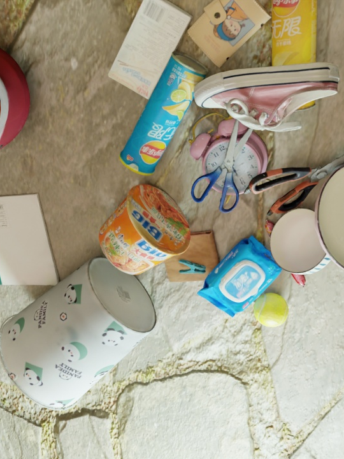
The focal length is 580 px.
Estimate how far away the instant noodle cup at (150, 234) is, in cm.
108.8
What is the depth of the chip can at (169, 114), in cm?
101.6
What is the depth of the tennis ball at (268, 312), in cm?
112.1
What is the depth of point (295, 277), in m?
1.081
